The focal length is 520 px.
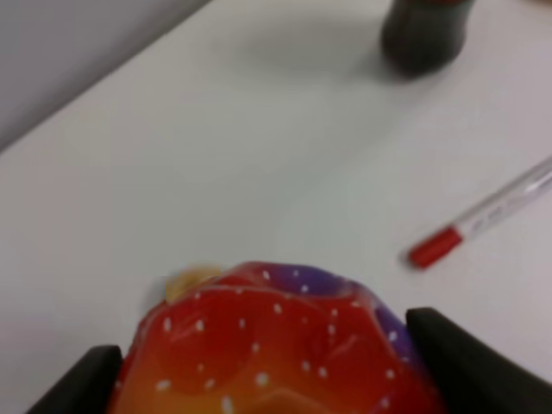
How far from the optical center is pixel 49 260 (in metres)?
0.41

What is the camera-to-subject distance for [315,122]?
409 mm

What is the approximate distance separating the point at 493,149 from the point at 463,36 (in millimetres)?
87

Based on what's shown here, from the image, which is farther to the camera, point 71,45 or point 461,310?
point 71,45

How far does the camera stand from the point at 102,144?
428mm

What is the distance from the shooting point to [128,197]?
414 mm

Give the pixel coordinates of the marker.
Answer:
(483, 216)

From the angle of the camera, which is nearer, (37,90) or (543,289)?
(543,289)

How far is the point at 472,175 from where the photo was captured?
38.2cm

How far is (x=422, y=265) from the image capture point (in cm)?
36.2

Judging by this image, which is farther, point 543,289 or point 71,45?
point 71,45

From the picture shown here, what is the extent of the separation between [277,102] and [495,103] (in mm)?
164

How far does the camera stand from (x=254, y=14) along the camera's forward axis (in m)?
0.44

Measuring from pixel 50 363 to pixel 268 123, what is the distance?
24.3cm

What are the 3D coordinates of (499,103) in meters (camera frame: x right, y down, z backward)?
(0.167, -0.075, -0.394)

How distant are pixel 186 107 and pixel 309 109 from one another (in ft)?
0.33

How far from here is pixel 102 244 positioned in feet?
1.34

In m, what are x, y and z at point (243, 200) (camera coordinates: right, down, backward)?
(-0.024, -0.003, -0.400)

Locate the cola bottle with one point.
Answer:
(427, 35)
